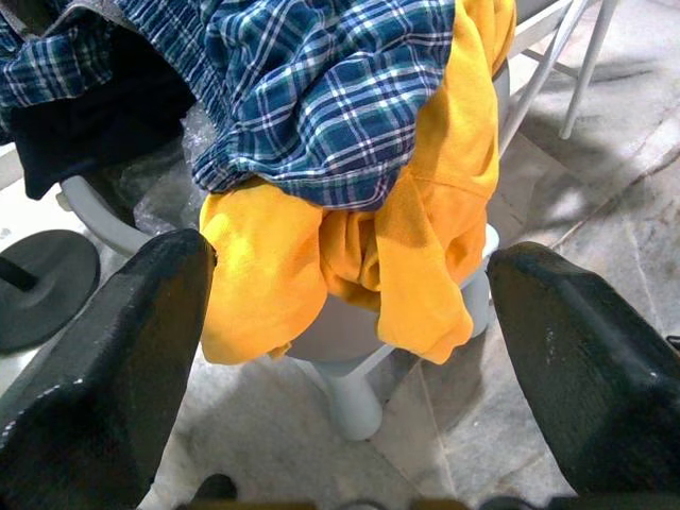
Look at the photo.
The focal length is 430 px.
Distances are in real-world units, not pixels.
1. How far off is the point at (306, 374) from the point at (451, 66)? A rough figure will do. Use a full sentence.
The point at (451, 66) and the point at (306, 374) sit about 678 mm from each other.
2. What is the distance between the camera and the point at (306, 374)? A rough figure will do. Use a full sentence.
From where the picture was taken, the point at (306, 374) is about 799 mm away.
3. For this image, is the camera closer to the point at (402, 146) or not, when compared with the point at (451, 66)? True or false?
true
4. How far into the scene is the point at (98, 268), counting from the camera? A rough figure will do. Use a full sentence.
In this image, the depth of the point at (98, 268) is roughly 997 mm.
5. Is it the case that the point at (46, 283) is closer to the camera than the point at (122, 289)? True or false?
false
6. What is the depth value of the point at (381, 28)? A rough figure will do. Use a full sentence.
Seen from the camera, the point at (381, 28) lies at a depth of 171 mm.
